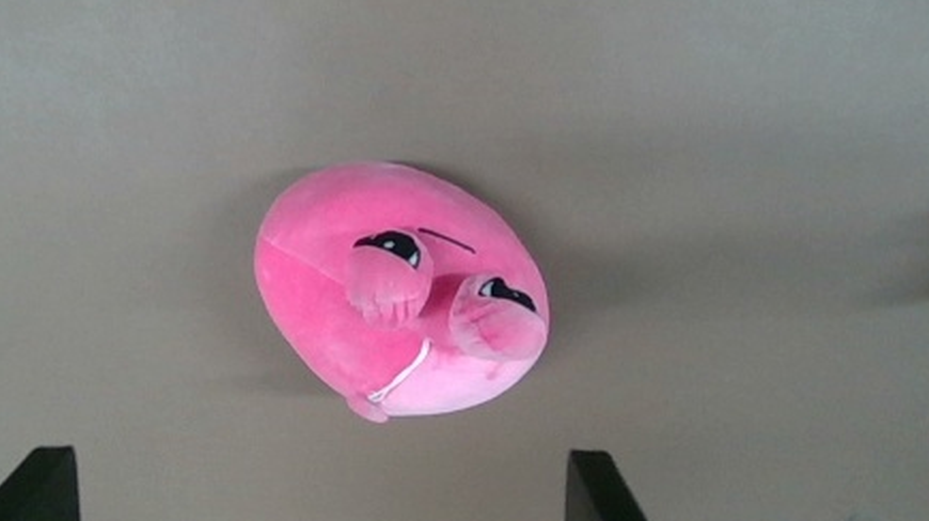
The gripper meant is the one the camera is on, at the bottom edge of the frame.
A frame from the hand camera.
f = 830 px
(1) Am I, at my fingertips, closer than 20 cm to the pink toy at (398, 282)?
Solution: No
